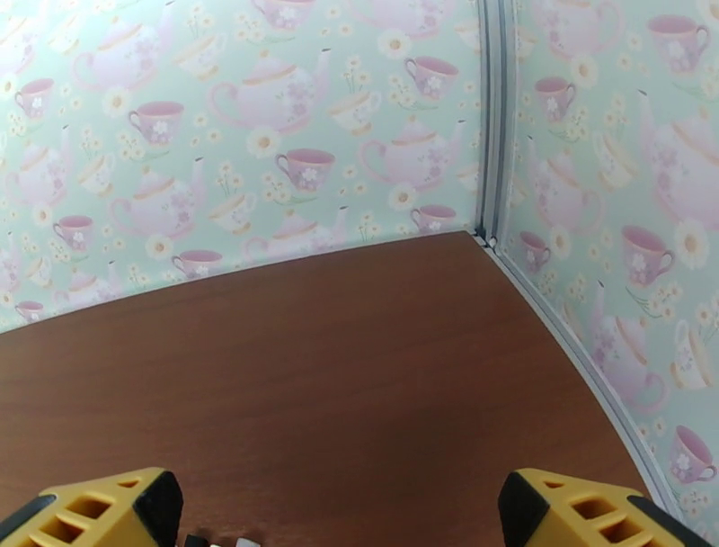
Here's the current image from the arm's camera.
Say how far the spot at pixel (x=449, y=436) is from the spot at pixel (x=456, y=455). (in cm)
It's about 1.7 cm.

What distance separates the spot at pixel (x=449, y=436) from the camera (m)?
I'd say 0.257 m.

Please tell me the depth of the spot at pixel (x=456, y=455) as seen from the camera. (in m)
0.244 m, roughly.

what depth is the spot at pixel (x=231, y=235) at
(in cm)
It's 45.9 cm away.

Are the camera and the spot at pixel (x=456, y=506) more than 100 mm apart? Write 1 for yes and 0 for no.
1

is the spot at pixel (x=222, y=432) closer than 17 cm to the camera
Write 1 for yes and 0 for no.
0

